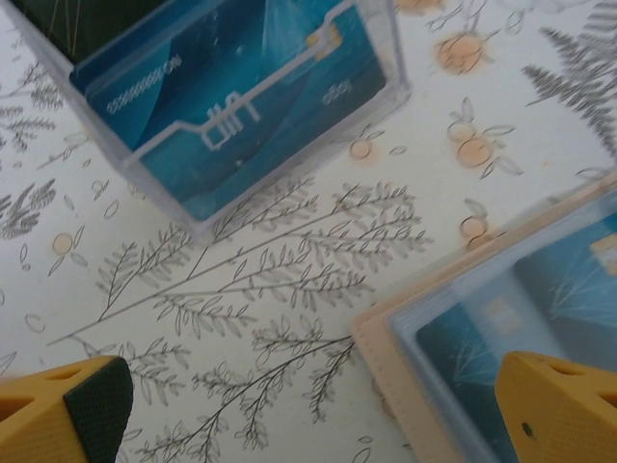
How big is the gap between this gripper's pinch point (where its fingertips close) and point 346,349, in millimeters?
44

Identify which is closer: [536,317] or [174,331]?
[536,317]

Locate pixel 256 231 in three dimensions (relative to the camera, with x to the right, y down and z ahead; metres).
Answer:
(-0.019, 0.000, 0.151)

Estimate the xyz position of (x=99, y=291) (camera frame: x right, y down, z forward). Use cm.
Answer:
(-8.4, 2.5, 15.5)

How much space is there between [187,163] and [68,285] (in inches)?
3.12

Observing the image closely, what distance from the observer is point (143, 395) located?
5.59 inches

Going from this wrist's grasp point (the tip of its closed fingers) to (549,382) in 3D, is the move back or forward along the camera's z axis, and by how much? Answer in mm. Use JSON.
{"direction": "back", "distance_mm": 20}

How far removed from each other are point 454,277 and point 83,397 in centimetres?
11.4

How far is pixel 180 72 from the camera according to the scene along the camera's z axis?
4.72 inches

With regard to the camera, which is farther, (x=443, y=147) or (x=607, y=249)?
(x=443, y=147)

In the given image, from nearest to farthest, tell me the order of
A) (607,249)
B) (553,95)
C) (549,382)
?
(549,382), (607,249), (553,95)

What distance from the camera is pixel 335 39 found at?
5.17 inches

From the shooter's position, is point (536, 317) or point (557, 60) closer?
point (536, 317)

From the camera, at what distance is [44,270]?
0.161 metres

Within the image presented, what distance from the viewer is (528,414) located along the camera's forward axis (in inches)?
3.18

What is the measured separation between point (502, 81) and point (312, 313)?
118mm

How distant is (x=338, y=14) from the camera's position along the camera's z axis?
128 millimetres

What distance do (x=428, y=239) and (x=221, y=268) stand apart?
8.0 cm

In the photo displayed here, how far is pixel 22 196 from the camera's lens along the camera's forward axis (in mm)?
172

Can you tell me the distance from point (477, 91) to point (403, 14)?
0.158 ft

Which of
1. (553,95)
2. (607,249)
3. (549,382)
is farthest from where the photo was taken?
(553,95)

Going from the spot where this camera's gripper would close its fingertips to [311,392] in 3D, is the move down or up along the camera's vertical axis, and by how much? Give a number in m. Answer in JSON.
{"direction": "down", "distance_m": 0.022}

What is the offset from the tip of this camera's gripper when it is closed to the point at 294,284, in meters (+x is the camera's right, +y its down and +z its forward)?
(-0.006, -0.015, 0.050)

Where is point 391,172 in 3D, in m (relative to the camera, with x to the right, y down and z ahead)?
(0.034, -0.023, 0.148)

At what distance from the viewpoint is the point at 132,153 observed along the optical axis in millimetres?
120

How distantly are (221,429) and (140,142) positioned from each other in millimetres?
104

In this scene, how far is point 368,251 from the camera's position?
0.142 m
